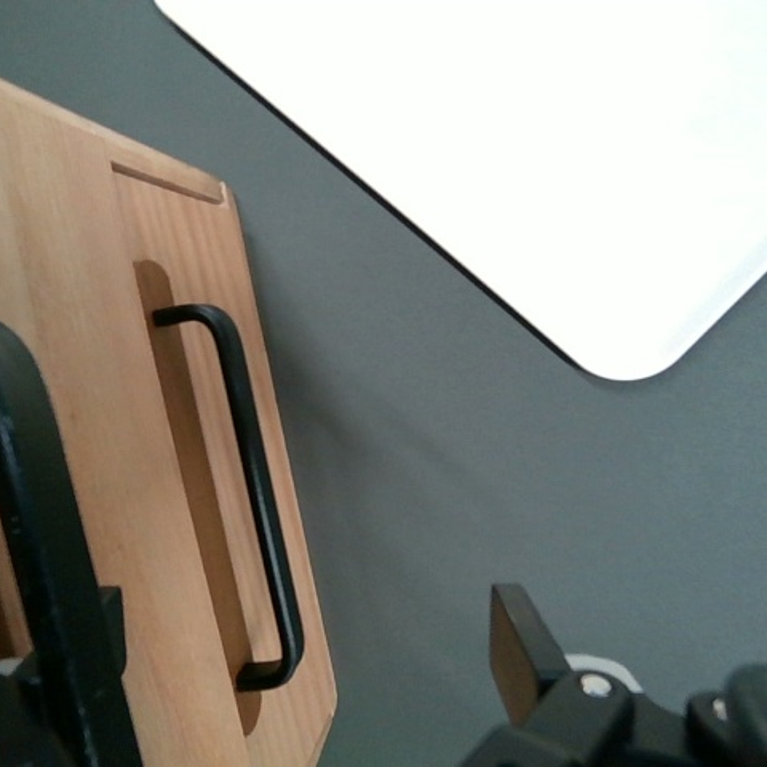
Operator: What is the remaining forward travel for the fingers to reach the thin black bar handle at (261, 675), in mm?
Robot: I'd say 101 mm.
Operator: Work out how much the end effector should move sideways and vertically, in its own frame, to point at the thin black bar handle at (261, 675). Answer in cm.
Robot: Move the gripper 2.6 cm to the left and 8.7 cm down.
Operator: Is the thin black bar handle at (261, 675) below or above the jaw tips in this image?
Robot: In the image, the thin black bar handle at (261, 675) is below the jaw tips.
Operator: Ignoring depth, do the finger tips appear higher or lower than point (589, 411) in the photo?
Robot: In the photo, the finger tips appear lower than point (589, 411).
